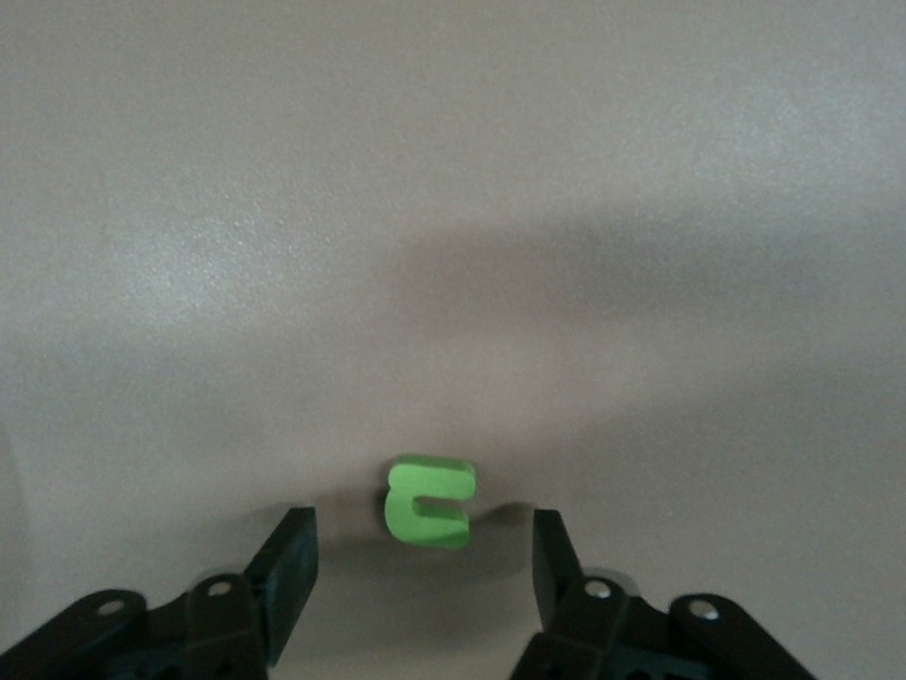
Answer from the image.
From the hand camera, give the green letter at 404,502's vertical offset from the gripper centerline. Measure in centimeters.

2.0cm up

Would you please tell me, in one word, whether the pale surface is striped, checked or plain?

Plain

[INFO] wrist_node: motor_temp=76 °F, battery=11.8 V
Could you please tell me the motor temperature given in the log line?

The motor temperature in the log line is 76 °F.

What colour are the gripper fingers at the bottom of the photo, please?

The gripper fingers are black.

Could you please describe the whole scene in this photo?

A small green letter-shaped piece rests on a pale surface, between the two fingers of a gripper that reach in from the bottom of the view. Soft shadows and patches of reflected light fall across the surface, and the rest of it is empty.

